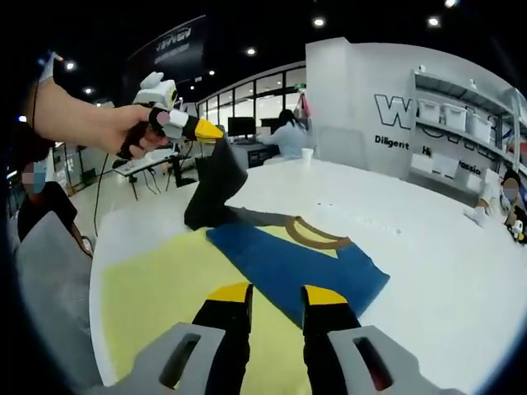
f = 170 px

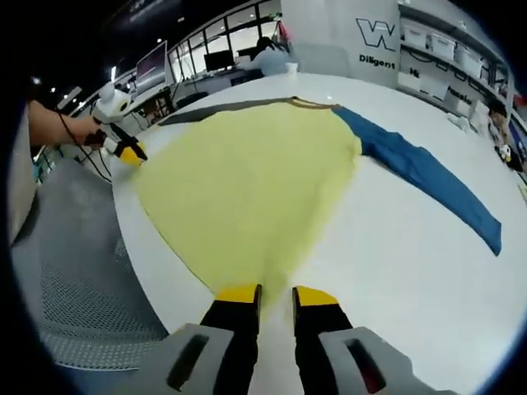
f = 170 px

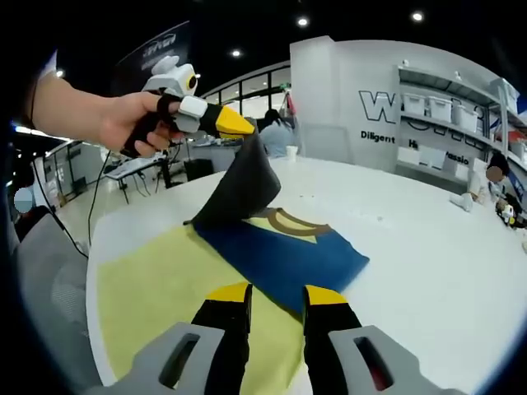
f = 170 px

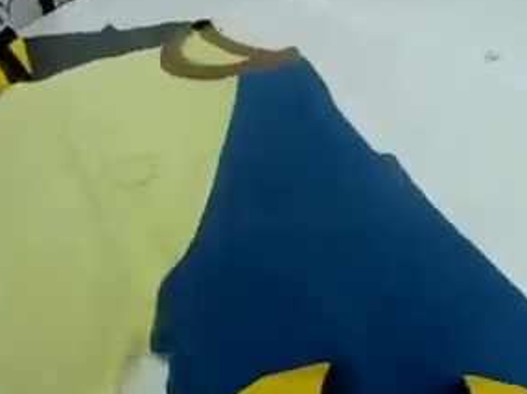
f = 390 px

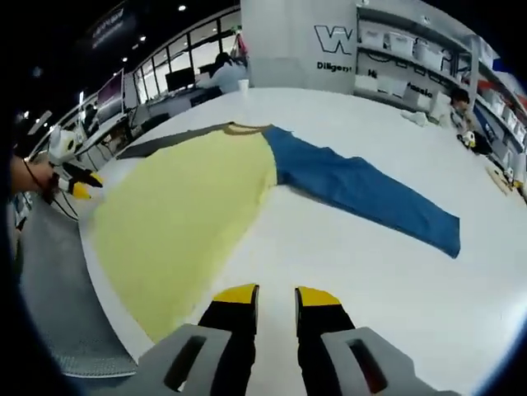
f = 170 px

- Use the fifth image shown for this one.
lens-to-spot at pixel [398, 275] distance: 13.4 cm
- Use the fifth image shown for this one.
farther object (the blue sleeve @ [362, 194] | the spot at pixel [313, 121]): the spot at pixel [313, 121]
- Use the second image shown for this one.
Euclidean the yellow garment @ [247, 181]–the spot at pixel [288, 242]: 9.1 cm
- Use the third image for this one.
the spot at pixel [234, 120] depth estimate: 18.3 cm
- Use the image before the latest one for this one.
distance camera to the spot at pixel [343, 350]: 12.3 cm
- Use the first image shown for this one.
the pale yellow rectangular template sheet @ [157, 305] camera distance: 17.4 cm
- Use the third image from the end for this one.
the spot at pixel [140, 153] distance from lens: 17.9 cm
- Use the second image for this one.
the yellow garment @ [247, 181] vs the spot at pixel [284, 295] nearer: the spot at pixel [284, 295]
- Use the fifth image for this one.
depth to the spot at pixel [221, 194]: 23.4 cm
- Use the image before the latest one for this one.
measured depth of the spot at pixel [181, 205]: 18.5 cm
